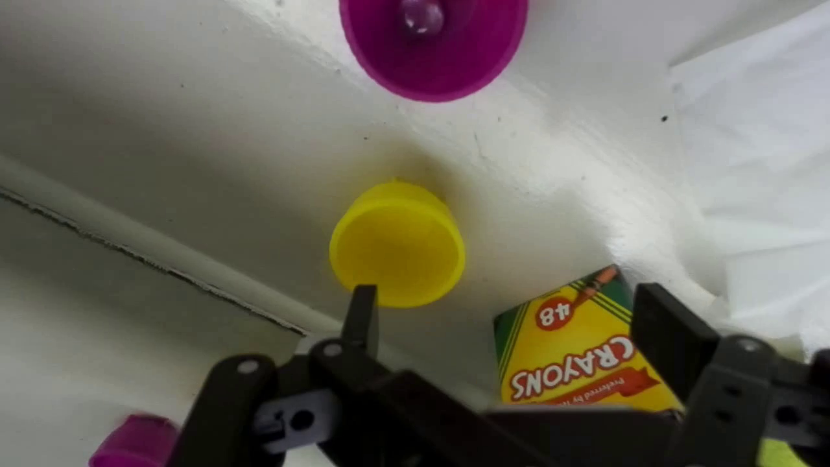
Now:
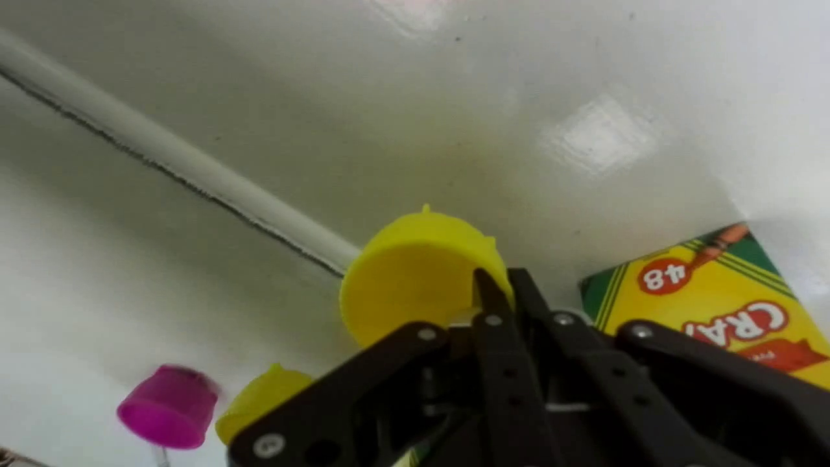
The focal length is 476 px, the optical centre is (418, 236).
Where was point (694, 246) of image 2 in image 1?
[577, 286]
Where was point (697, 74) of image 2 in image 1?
[555, 160]
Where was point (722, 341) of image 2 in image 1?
[590, 370]
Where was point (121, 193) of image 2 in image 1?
[85, 271]
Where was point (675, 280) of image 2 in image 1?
[562, 317]
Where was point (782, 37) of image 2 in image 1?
[613, 133]
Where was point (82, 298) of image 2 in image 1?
[51, 362]
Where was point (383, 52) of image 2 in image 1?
[305, 151]
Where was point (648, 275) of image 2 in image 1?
[543, 312]
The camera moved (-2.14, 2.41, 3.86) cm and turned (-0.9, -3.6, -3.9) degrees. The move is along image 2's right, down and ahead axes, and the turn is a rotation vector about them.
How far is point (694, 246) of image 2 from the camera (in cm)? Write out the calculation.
Same point in image 1: (577, 286)
Lens distortion: small
Without the rotation = (577, 286) rotated by (0.9, 3.6, 3.9) degrees = (607, 291)
Shift in x = 607 - 694 = -87 px
Pixels from centre = 607 - 418 = 189 px
Depth = (focal length * move right - pixels from centre * move ahead) / shift = (476 * (-2.14) - 189 * 3.86) / (-87) = (-1018.64 - 729.54) / (-87) = -1748.18 / (-87) = 20.1 cm
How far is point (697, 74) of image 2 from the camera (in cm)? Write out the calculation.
Same point in image 1: (555, 160)
Lens distortion: small
Without the rotation = (555, 160) rotated by (0.9, 3.6, 3.9) degrees = (594, 161)
Shift in x = 594 - 697 = -103 px
Pixels from centre = 594 - 418 = 176 px
Depth = (focal length * move right - pixels from centre * move ahead) / shift = (476 * (-2.14) - 176 * 3.86) / (-103) = (-1018.64 - 679.36) / (-103) = -1698 / (-103) = 16.5 cm
